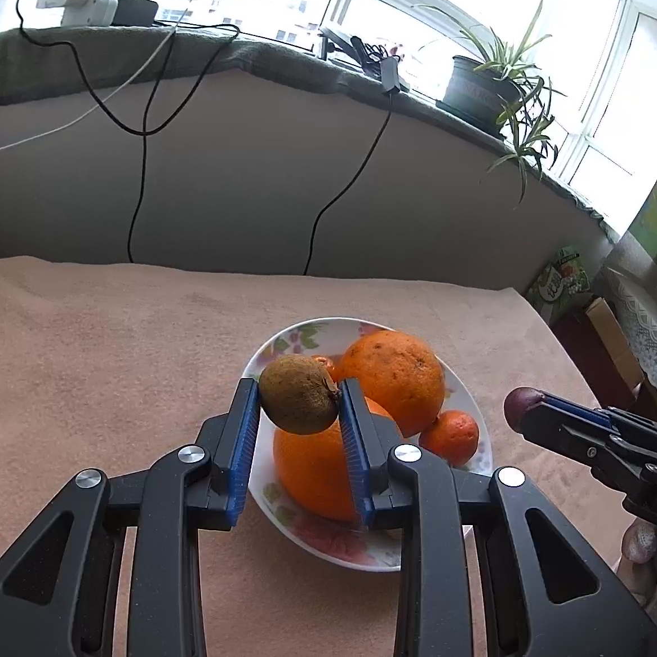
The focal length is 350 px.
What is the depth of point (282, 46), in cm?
30.8
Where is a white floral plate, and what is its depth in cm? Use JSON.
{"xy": [354, 549], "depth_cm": 13.9}
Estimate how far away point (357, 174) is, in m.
0.416
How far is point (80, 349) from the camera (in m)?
0.200
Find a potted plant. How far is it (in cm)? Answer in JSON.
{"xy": [498, 90], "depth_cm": 41.2}
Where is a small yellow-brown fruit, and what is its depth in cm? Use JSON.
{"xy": [298, 391], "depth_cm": 11.1}
